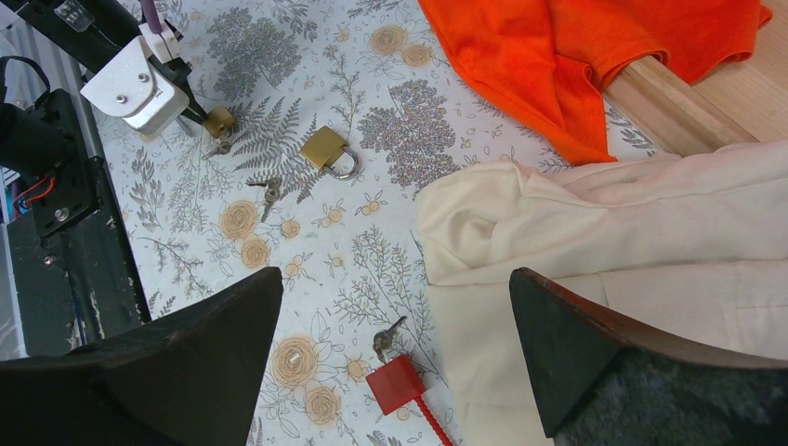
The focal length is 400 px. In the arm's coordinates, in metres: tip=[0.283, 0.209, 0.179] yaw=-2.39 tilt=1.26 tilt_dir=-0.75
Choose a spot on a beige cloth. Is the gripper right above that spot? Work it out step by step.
Beige cloth: at (655, 232)
Where the gripper would land: (442, 325)
Offset right in the image ≈ 0.127 m
Offset up in the image ≈ 0.041 m
Image right, in the arm's axes = (cos(yaw), sin(yaw)) = (cos(-2.39), sin(-2.39)) = (-0.731, -0.683)
Image up, in the arm's axes = (-sin(yaw), cos(yaw)) = (0.683, -0.731)
Move = offset right * image right + offset up * image up = 0.127 * (-0.731, -0.683) + 0.041 * (0.683, -0.731) = (-0.065, -0.117) m
Goal = tip + move = (0.283, 0.209) + (-0.065, -0.117) = (0.218, 0.092) m
Distance to move = sqrt((-0.065)^2 + (-0.117)^2) = 0.134 m
Lined up (within 0.02 m)? 0.134 >= 0.02, so no
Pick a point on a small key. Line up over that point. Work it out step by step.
Small key: at (384, 338)
Where the gripper would land: (442, 325)
Offset right in the image ≈ -0.050 m
Offset up in the image ≈ -0.004 m
Image right, in the arm's axes = (cos(yaw), sin(yaw)) = (cos(-2.39), sin(-2.39)) = (-0.731, -0.683)
Image up, in the arm's axes = (-sin(yaw), cos(yaw)) = (0.683, -0.731)
Move = offset right * image right + offset up * image up = -0.050 * (-0.731, -0.683) + (-0.004) * (0.683, -0.731) = (0.034, 0.037) m
Goal = tip + move = (0.283, 0.209) + (0.034, 0.037) = (0.317, 0.246) m
Distance to move = sqrt(0.034^2 + 0.037^2) = 0.050 m
Already lined up (within 0.02 m)? 0.050 >= 0.02, so no
